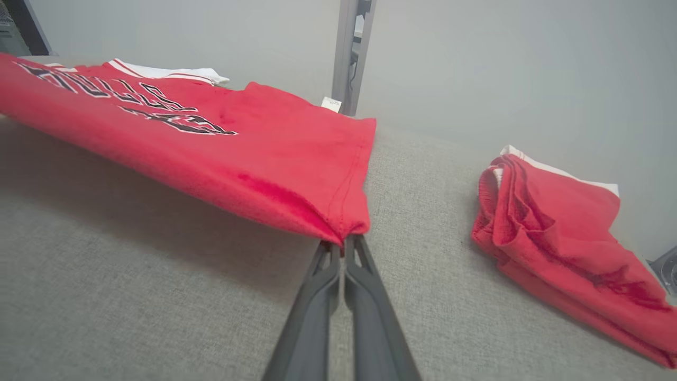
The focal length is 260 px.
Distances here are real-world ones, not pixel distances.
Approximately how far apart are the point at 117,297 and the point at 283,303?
0.10 metres

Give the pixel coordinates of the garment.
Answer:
(223,142)

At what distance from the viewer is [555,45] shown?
475mm

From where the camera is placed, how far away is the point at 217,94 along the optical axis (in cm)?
30.4

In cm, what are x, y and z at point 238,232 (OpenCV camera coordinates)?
(-7.2, 1.6, 18.9)

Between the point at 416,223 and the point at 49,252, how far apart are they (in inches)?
10.26

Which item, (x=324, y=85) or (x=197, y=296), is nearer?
(x=197, y=296)

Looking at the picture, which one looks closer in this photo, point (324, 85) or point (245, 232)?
point (245, 232)

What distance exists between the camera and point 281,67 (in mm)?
648

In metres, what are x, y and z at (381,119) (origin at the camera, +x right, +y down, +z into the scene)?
(0.109, -0.229, 0.665)

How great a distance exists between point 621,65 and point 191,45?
0.95m

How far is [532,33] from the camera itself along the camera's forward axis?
47.5 cm

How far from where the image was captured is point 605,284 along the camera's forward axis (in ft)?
0.59

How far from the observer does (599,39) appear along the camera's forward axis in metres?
0.45

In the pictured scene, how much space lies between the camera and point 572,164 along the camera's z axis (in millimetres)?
591

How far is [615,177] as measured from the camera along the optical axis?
574 millimetres

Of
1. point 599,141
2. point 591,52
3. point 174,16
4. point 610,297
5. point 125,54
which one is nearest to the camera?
point 610,297

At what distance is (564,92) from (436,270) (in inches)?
22.72
